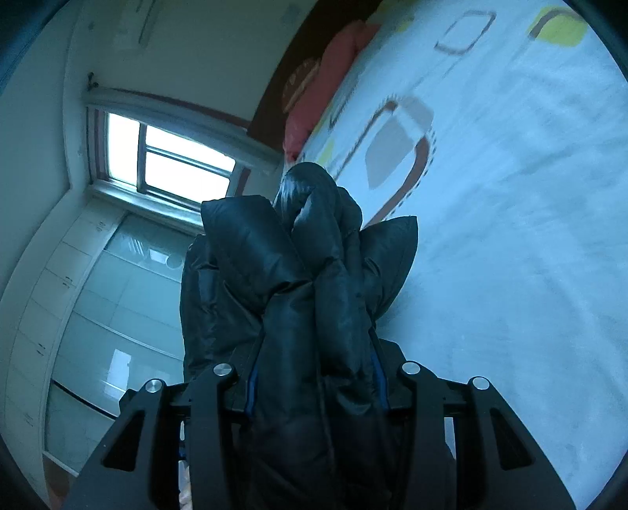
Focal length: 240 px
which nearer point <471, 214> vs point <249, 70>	Point <471, 214>.
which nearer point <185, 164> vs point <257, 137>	Point <257, 137>.
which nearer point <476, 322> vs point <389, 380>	Point <389, 380>.
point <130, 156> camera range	1.79 m.
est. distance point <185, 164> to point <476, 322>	2.57 m.
